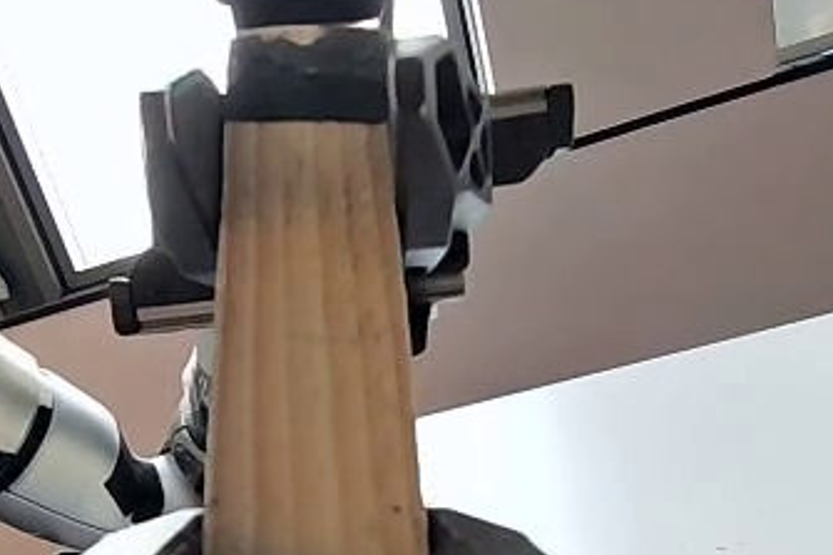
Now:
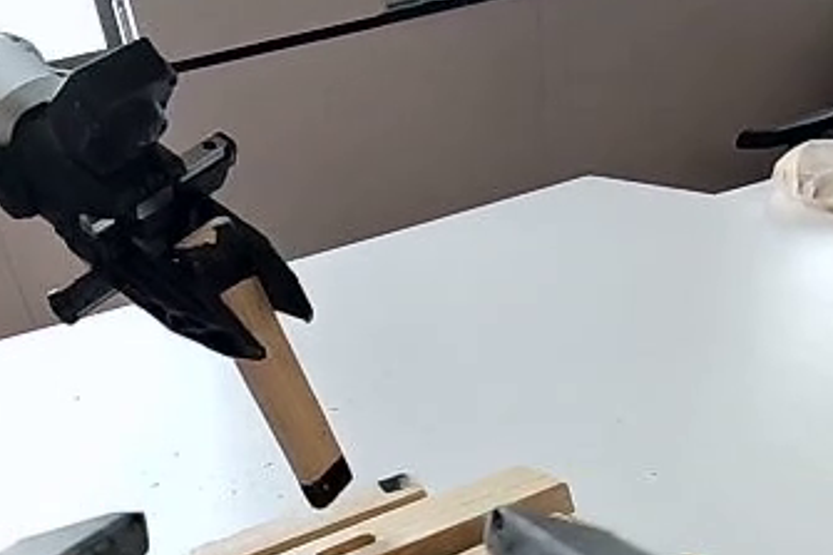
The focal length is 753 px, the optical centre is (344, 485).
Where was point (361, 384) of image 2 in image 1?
[753, 517]
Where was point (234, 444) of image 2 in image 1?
out of view
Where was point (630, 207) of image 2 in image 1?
out of view
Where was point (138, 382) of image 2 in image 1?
[500, 487]
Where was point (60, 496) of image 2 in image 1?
out of view
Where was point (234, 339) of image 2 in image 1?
moved
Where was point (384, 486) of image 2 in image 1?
out of view
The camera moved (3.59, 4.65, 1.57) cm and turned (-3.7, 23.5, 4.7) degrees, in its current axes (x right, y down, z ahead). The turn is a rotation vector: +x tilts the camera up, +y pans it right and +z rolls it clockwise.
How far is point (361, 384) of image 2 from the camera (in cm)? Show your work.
Same point in image 1: (753, 517)
Lens distortion: small
Without the rotation = (753, 517) rotated by (3.7, -23.5, -4.7) degrees = (409, 449)
Parallax in y = 449 − 384 = 65 px
Pixels from centre = 449 − 485 = -36 px
Depth = (focal length × move down − pixels from centre × move ahead) / parallax = (753 × 4.65 − (-36) × 1.57) / 65 = (3501.45 − (-56.52)) / 65 = 3557.97 / 65 = 54.7 cm
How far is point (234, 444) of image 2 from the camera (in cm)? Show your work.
Same point in image 1: out of view, so can't triangulate
Depth by eye ≈ 50.6 cm
